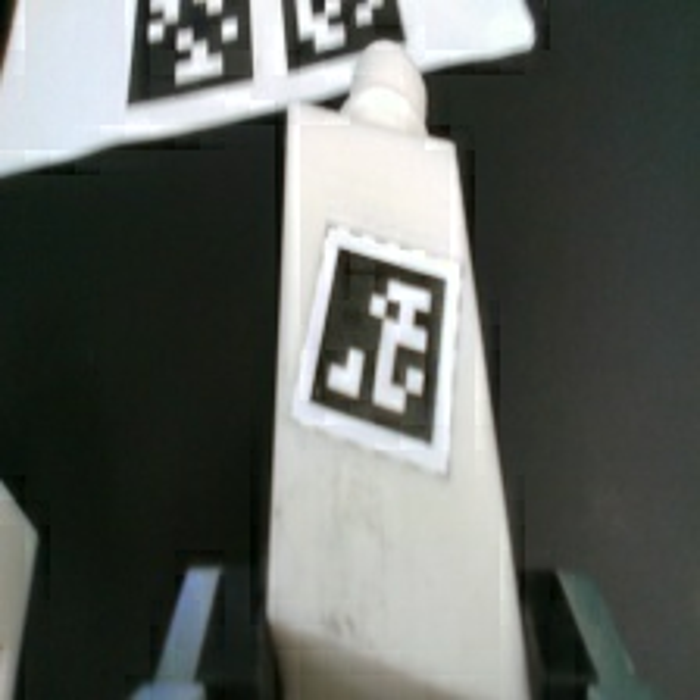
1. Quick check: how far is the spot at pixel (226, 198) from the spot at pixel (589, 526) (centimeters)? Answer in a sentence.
Between the spot at pixel (226, 198) and the spot at pixel (589, 526), the distance is 12.8 cm.
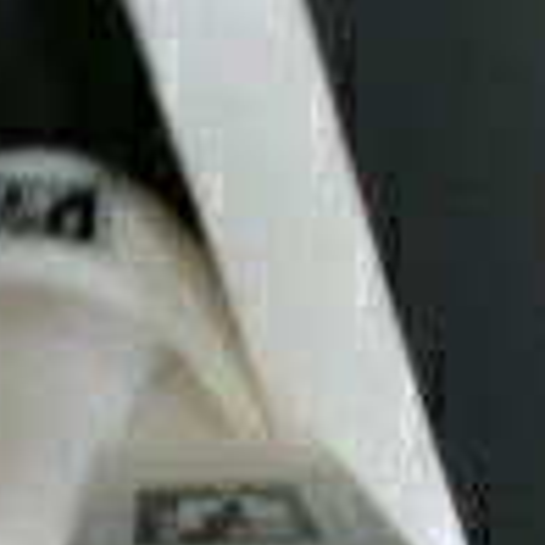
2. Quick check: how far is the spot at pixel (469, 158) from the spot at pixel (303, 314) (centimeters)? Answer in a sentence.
Between the spot at pixel (469, 158) and the spot at pixel (303, 314), the distance is 4.7 cm.
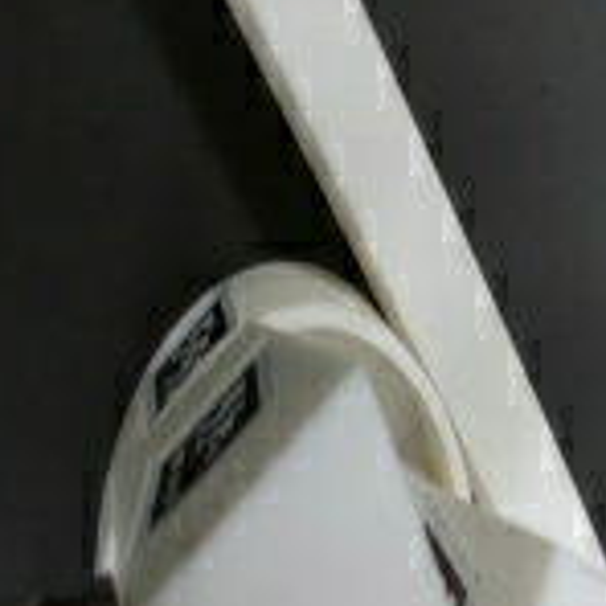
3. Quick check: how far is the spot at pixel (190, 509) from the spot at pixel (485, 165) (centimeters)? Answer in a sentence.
Between the spot at pixel (190, 509) and the spot at pixel (485, 165), the distance is 13.5 cm.
